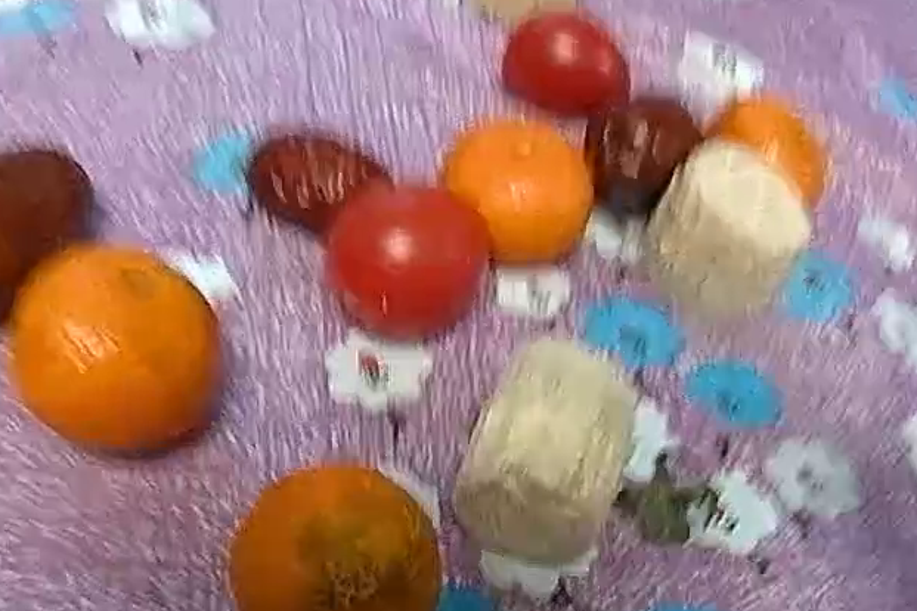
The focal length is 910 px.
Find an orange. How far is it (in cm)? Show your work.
Location: (110, 338)
Edges: (10, 339), (220, 359)
Apparent size = √((220 − 10)² + (359 − 339)²) = 211 px
Actual size ≈ 3.5 cm
Depth = focal length × actual size / apparent size = 910 × 3.5 / 211 = 15.1 cm
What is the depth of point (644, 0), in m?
0.267
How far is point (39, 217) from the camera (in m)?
0.161
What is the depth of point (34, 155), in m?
0.166
